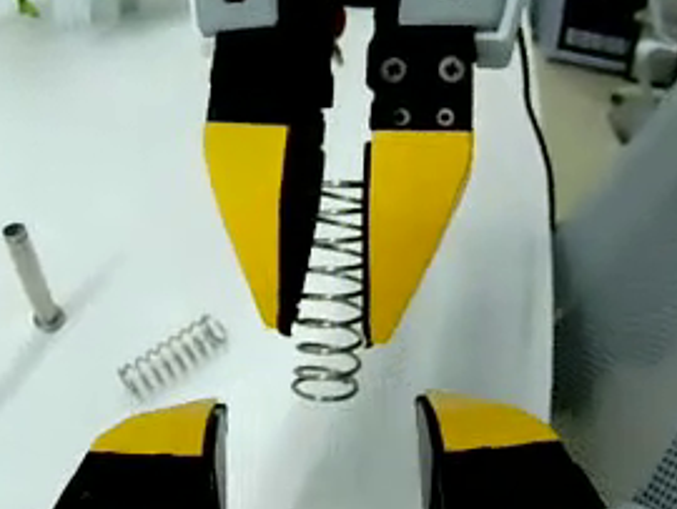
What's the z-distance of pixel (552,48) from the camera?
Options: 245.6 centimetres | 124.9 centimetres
245.6 centimetres

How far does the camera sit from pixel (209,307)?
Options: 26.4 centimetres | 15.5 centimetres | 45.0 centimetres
26.4 centimetres

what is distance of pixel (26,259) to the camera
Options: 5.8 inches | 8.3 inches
8.3 inches

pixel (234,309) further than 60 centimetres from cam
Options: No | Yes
No

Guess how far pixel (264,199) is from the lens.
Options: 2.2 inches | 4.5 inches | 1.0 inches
4.5 inches

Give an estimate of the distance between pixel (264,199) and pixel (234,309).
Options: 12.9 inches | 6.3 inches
6.3 inches

